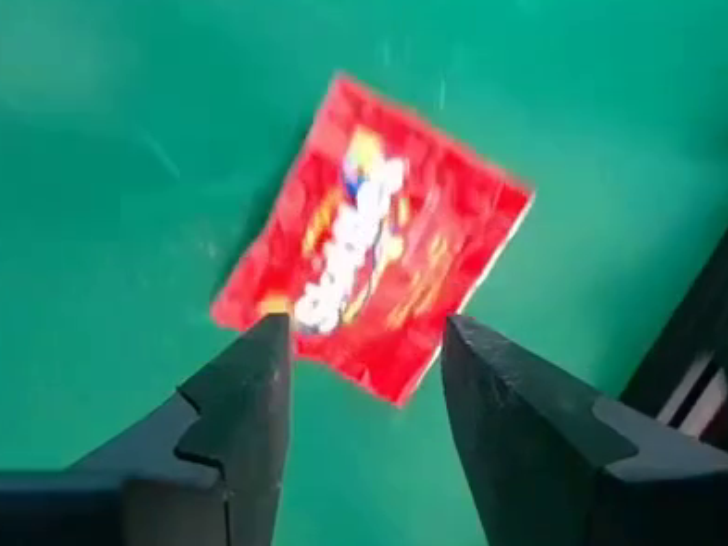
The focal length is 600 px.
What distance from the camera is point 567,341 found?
22.9 cm

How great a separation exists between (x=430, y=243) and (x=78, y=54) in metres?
0.12

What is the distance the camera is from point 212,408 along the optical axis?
2.76 inches

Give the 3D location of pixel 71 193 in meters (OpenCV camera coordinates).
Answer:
(-0.083, -0.022, 0.164)

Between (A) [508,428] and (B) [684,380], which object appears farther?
(B) [684,380]

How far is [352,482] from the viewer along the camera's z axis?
0.22m

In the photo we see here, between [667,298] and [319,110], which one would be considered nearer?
[319,110]

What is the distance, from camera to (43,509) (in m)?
0.04

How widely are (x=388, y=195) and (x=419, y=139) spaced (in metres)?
0.02

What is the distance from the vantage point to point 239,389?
0.246 ft

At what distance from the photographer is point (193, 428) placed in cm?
6.5

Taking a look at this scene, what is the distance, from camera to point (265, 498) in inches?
3.24

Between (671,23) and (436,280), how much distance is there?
11.4 cm

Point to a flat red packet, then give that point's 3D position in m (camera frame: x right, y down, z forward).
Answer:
(369, 263), at (0.001, -0.003, 0.193)

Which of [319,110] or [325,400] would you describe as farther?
[325,400]

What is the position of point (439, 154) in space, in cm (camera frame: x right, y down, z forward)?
(2.4, -3.7, 19.0)

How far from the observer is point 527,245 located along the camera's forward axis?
0.21 meters

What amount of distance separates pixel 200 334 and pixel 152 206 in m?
0.04
